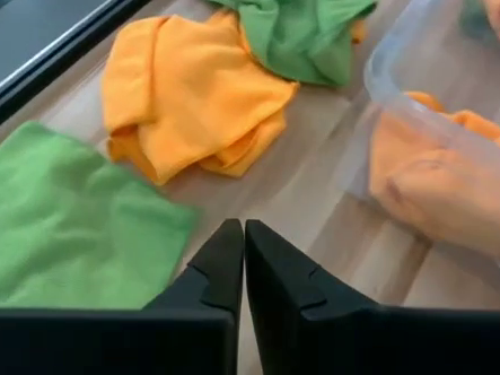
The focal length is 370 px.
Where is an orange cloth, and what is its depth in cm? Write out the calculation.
Position in the image: (195, 102)
Edges: (103, 107), (295, 86)
Size in the image = √((295 - 103)² + (107 - 86)²) = 193 px
True size ≈ 19.0 cm
Depth = focal length · true size / size in the image = 370 · 19.0 / 193 = 36.4 cm
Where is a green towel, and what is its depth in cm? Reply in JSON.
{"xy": [55, 234], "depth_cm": 28.1}
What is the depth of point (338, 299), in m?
0.062
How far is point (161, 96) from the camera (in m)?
0.329
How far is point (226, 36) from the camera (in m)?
0.402
